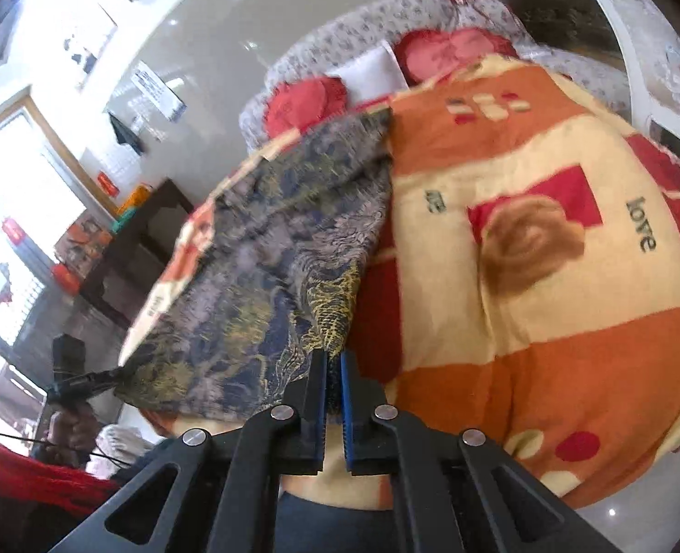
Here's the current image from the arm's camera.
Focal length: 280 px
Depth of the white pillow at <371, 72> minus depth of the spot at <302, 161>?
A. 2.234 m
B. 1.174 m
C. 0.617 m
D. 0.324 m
D

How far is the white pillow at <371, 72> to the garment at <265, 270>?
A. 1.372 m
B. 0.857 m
B

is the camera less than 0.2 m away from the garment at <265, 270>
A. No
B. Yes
A

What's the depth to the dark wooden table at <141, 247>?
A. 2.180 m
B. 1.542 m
A

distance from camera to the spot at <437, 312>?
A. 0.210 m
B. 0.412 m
A

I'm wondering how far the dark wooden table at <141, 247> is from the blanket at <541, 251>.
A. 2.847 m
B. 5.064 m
A

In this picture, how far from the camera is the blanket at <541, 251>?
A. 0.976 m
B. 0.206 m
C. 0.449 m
B

